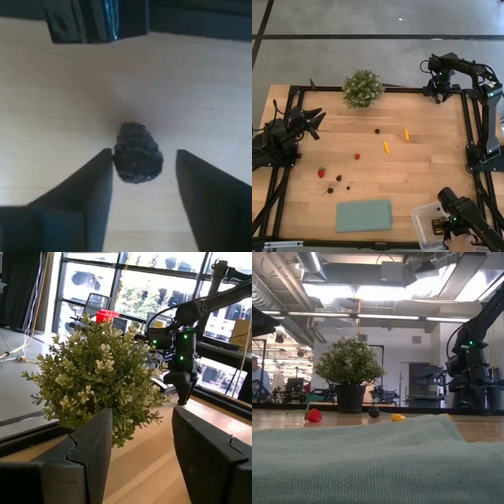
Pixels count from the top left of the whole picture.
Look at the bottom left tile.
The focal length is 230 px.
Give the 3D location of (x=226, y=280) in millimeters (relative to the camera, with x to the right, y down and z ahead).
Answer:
(451, -439, 1025)

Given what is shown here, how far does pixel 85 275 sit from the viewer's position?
3.453 meters

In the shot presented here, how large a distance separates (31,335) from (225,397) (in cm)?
312.9

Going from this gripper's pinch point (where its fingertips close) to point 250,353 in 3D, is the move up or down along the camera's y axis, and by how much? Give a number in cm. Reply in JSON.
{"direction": "up", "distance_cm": 12.5}

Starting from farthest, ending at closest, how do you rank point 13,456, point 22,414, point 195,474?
point 22,414 > point 13,456 > point 195,474

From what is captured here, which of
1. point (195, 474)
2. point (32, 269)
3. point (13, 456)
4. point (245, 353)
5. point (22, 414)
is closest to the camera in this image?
point (195, 474)

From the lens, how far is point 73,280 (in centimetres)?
354.0

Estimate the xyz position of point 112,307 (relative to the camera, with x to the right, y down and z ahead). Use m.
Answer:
(-0.204, -1.034, 3.337)

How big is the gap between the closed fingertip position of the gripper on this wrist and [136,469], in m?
0.291

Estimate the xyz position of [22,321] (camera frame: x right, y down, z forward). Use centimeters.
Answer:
(-144.9, -79.0, 313.6)

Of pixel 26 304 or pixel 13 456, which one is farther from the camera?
pixel 26 304

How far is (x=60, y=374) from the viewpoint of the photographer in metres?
0.273

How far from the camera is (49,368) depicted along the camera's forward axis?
28.8 centimetres

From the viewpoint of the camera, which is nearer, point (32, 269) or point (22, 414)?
point (22, 414)

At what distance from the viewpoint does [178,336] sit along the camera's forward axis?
61.2cm

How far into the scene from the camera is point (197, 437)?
0.077 meters

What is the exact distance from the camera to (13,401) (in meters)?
1.792

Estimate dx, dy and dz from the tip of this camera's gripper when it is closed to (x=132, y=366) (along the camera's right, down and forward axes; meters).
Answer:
(0.001, -0.035, 0.185)

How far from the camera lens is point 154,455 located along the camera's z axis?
414 millimetres

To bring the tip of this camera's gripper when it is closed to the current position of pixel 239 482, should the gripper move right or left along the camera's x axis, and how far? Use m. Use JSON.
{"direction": "right", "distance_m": 0.020}

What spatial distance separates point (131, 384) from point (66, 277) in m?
3.795

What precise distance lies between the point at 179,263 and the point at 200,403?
268.4cm

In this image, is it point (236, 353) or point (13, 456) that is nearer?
point (13, 456)

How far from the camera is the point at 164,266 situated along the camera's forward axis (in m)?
2.952

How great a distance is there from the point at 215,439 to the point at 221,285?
3.870ft

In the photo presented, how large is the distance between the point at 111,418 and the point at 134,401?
18.5 centimetres
